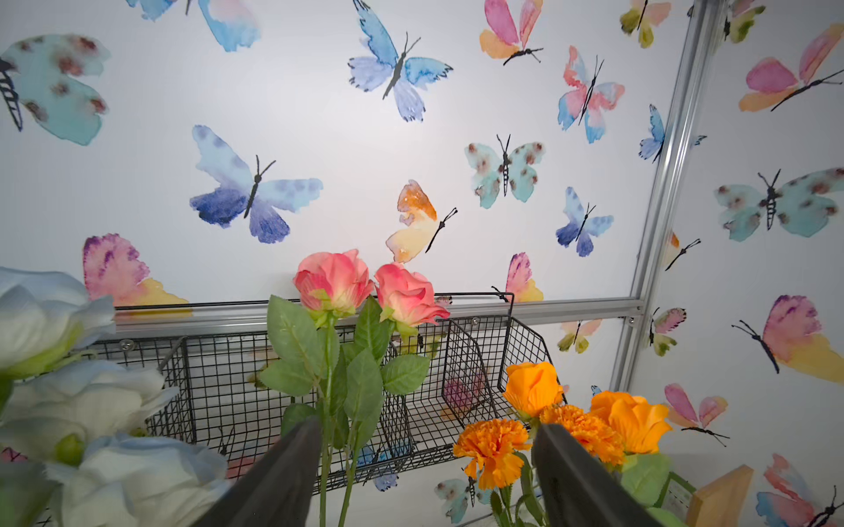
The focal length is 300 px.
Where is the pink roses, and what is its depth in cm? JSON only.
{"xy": [336, 278], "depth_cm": 27.5}
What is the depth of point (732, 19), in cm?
51.8
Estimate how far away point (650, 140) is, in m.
0.567
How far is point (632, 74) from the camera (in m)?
0.515
